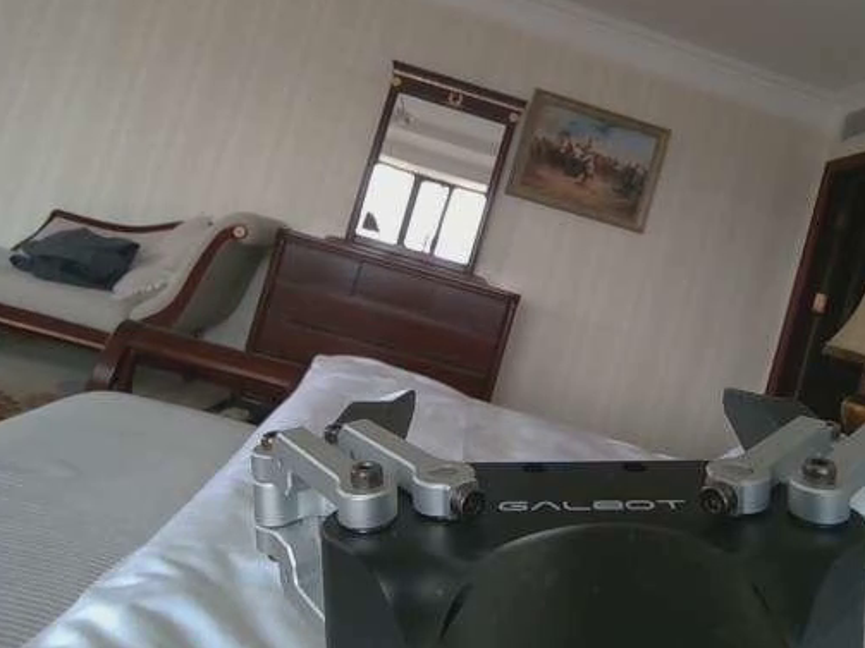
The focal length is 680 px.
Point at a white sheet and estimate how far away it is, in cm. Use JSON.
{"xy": [196, 590], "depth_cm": 55.9}
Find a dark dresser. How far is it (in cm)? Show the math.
Location: (337, 298)
Edge pixels: (264, 288), (504, 348)
Apparent size = sqrt((504 - 264)^2 + (348 - 288)^2) = 247 px
Physical size ≈ 113.6 cm
Distance from the camera = focal length * physical size / apparent size = 680 * 113.6 / 247 = 312.7 cm
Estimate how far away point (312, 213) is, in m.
3.574
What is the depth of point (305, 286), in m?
3.100
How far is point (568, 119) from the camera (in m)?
3.764
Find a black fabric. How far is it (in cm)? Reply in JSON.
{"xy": [78, 256], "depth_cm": 287.0}
